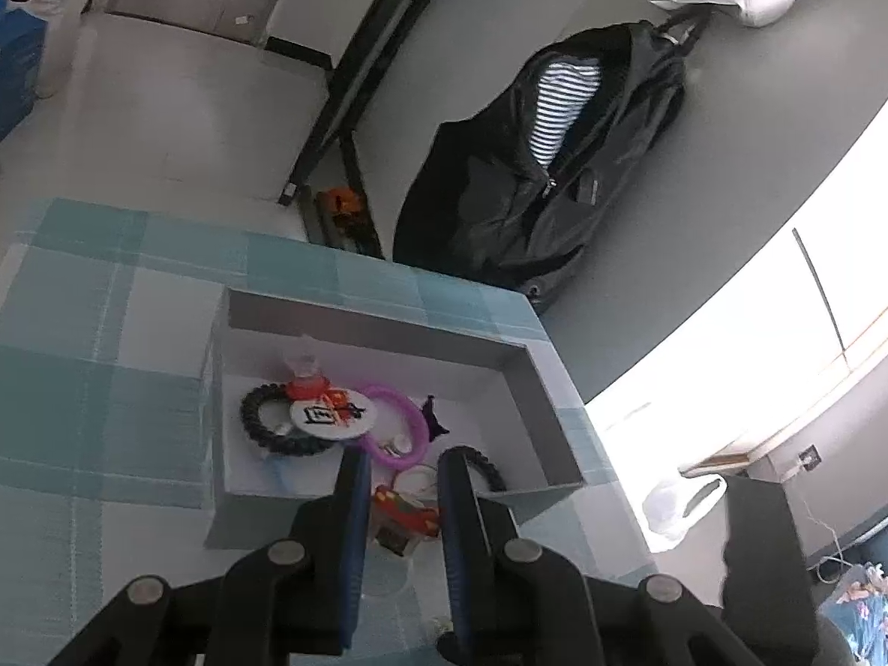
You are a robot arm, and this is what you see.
Keeping the cloth @ <76, 469> where it is, which way must the round badge @ <338, 415> be moved to reach it, right or left?
left

Is the width of the round badge @ <338, 415> smaller than 0.8 inches? Answer yes or no.
no

